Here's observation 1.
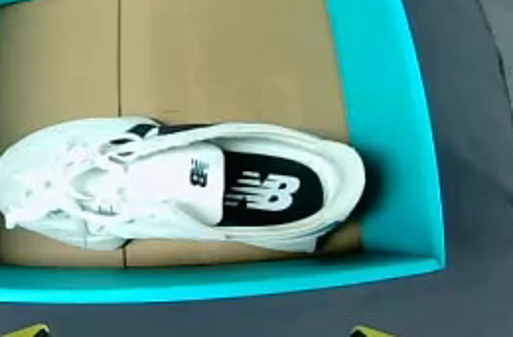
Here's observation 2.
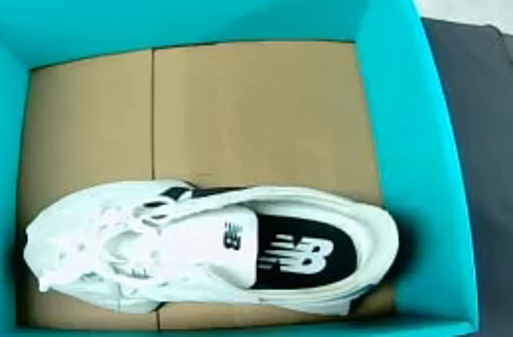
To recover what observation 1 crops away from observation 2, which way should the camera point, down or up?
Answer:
Up.
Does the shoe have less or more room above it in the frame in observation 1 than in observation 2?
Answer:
Less.
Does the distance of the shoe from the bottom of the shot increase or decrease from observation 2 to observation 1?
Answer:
Increase.
